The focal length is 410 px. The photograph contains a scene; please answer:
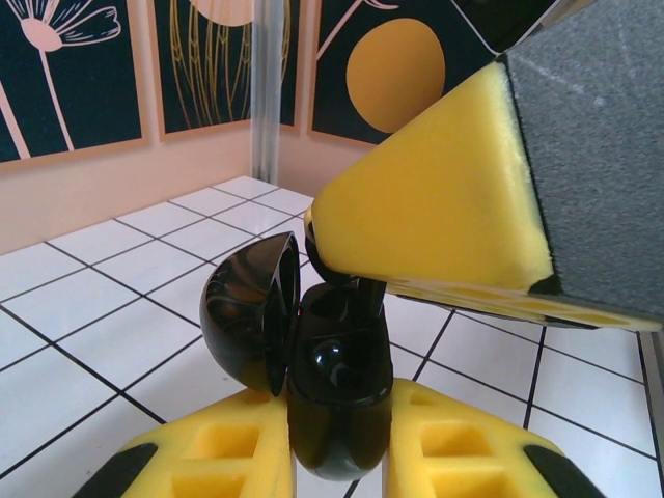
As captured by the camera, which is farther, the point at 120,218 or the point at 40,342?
the point at 120,218

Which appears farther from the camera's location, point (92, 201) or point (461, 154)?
point (92, 201)

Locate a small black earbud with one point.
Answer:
[334,272]

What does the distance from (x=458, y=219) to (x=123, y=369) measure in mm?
380

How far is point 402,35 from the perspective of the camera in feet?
2.162

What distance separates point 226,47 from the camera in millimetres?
708

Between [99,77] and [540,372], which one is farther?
[99,77]

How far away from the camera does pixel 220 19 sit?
0.678 metres

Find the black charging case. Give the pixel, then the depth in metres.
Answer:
[337,363], 0.078 metres

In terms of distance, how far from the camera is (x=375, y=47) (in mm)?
687

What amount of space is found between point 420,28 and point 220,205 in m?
0.433

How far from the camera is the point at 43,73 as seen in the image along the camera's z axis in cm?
48.2

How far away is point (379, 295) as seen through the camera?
92 mm

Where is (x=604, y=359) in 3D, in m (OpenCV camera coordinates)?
(0.297, 0.117, 0.440)

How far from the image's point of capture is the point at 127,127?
59.6 cm

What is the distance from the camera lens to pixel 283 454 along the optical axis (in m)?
0.065

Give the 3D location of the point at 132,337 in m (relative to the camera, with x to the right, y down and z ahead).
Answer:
(-0.194, 0.085, 0.399)

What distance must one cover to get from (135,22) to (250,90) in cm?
26.3

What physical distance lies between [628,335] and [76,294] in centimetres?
63.9
